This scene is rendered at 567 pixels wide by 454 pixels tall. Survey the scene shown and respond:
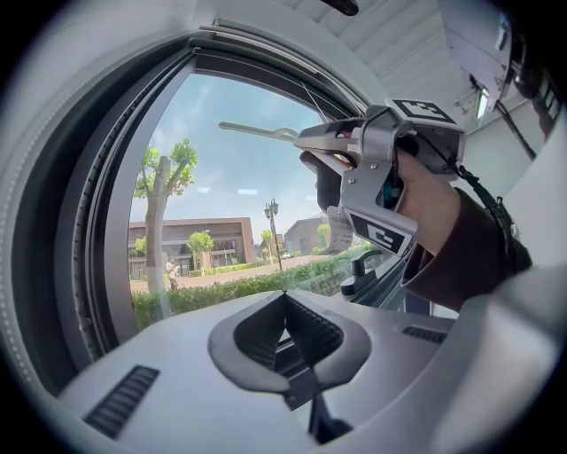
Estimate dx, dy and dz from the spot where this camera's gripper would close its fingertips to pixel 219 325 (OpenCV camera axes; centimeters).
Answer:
(-4.1, -0.2, -5.4)

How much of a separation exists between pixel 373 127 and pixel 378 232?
8.4 cm

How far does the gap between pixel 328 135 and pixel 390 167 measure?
79 mm

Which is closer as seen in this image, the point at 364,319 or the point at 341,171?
the point at 364,319

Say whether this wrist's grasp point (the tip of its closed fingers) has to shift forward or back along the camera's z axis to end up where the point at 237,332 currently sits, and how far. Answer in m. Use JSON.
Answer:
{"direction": "back", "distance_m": 0.054}

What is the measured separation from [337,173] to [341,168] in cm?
2.1

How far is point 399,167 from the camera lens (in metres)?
0.081

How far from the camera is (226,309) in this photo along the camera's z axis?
72 millimetres

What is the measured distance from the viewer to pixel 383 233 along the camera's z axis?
83 mm

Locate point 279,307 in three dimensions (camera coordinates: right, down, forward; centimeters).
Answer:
(-0.3, 6.2, 9.3)

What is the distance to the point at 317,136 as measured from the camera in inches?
5.42

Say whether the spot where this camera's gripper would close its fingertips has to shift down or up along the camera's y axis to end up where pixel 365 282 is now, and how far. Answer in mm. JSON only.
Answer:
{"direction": "down", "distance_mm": 65}

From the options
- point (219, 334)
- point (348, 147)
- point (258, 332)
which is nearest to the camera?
point (219, 334)

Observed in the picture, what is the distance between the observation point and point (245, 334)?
61 mm

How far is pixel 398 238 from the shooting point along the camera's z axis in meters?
0.075

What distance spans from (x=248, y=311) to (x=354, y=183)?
11.7 cm

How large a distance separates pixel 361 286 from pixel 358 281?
0.046ft

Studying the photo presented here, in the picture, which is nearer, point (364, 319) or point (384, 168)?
point (364, 319)

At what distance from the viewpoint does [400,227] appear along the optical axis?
65 millimetres

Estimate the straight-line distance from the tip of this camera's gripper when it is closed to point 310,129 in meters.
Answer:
0.185

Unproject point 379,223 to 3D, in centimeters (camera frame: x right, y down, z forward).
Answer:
(6.4, -0.2, 7.7)

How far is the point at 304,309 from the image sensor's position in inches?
3.08

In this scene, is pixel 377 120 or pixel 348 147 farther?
pixel 348 147

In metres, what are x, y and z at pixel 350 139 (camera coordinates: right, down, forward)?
(0.068, -0.087, 0.113)

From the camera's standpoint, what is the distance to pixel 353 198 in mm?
91

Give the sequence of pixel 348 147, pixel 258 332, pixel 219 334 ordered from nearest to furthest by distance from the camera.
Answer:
1. pixel 219 334
2. pixel 258 332
3. pixel 348 147

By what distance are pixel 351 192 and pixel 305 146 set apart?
10.5 centimetres
